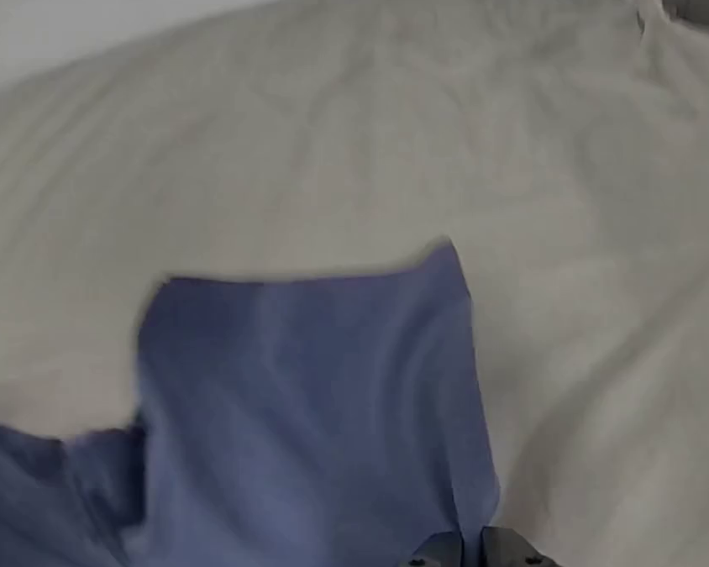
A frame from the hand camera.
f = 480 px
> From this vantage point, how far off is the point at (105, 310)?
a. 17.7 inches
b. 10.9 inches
b
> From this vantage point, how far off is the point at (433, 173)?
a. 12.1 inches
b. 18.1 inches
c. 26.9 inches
a
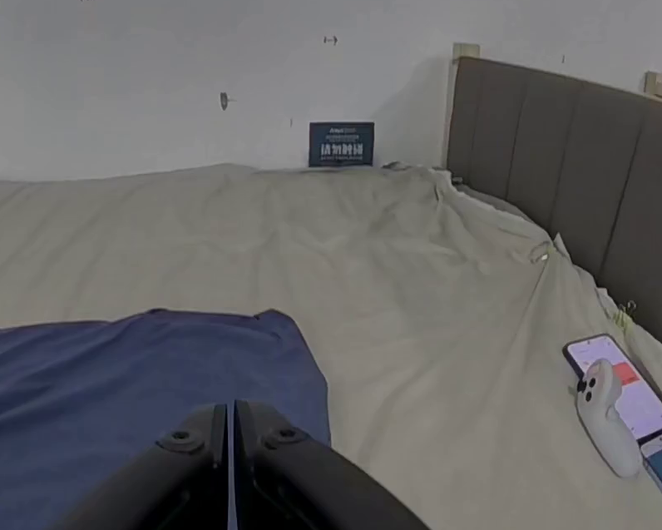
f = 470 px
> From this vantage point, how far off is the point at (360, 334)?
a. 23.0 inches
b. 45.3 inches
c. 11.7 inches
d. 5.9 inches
a
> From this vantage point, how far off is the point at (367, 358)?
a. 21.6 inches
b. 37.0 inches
a
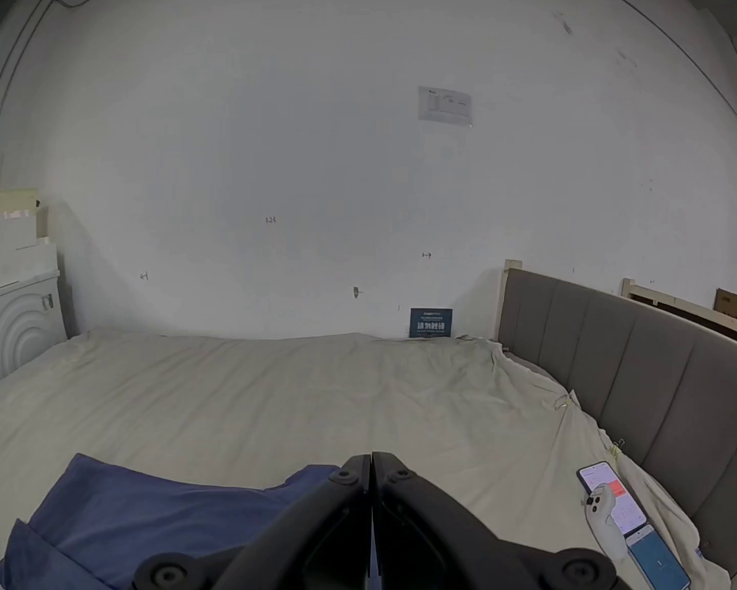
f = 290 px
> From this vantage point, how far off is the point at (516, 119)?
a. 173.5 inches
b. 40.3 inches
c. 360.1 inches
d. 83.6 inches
b
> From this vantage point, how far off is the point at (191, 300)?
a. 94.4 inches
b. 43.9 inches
b
